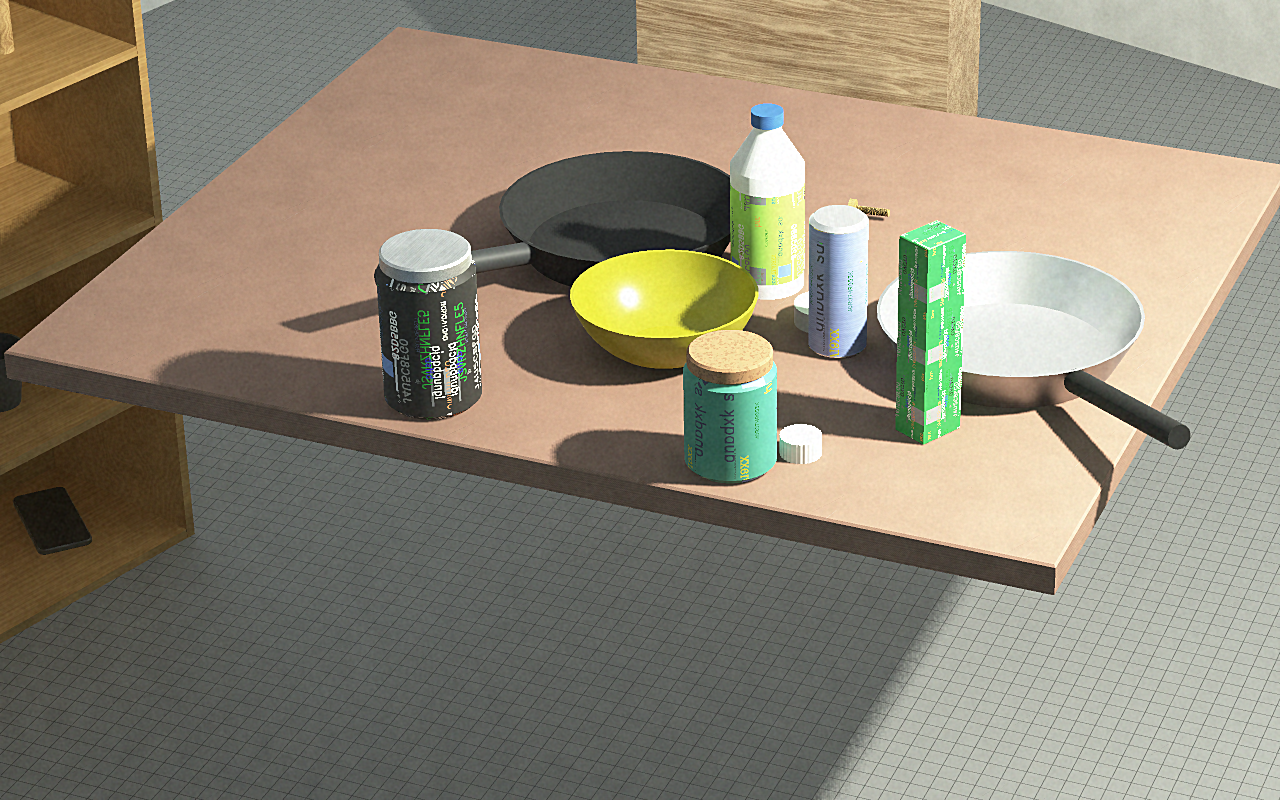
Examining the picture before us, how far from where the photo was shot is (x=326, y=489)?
14.198ft

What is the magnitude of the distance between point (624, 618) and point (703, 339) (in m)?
1.27

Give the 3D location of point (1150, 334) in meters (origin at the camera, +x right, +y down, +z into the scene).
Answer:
(0.467, -0.060, 3.049)

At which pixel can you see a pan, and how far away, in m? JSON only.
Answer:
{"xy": [609, 212], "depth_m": 3.279}

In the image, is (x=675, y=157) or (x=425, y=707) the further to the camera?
(x=425, y=707)

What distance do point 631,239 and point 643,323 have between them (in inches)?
6.88

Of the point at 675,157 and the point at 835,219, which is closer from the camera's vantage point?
the point at 835,219

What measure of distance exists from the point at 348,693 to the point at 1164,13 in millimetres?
2164

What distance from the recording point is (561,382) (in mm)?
2994

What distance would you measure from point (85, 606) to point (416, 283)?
136.7cm

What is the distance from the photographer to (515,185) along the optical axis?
3244mm

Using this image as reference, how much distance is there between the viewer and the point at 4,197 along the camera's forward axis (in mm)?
4058

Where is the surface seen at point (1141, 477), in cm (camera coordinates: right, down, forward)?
(64.9, 10.0, 431.2)

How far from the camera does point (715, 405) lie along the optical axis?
279.3 cm

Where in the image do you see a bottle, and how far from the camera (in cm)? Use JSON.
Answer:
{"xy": [768, 206], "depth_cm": 307.4}

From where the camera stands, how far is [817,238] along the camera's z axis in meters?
2.96

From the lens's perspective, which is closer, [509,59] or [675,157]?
[675,157]

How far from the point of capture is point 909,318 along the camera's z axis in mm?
2840

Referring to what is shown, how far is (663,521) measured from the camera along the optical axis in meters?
4.24
